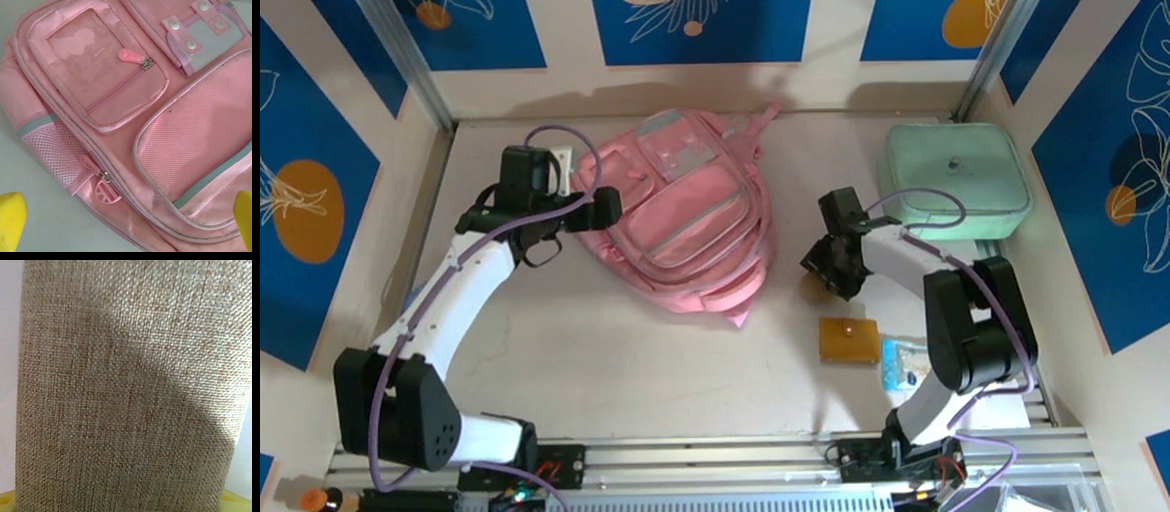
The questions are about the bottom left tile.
Q: lateral offset of the tan woven-fabric case near <133, 399> from the end effector's fingertips. Use mm. Tell me briefly. Answer: 5 millimetres to the right, more or less.
Quick one: in the hand's frame, is the tan woven-fabric case near <133, 399> up or down from the tool line, and how far? Use mm. Tell me briefly. Answer: Roughly 48 millimetres up.
